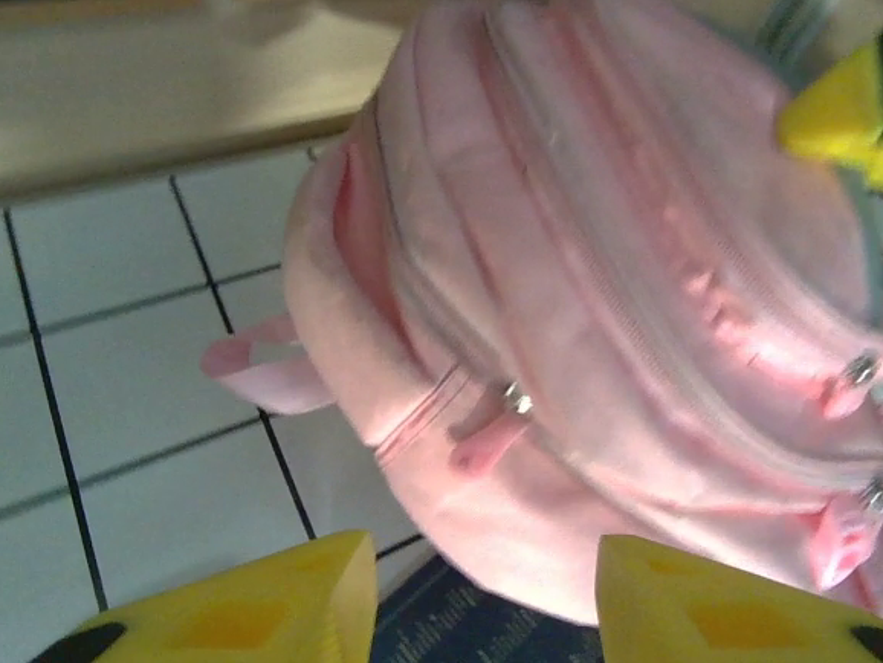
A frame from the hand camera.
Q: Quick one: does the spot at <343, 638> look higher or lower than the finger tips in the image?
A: Lower.
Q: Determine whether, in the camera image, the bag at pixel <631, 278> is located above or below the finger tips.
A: Above.
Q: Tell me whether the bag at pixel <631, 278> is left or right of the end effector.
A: Right.
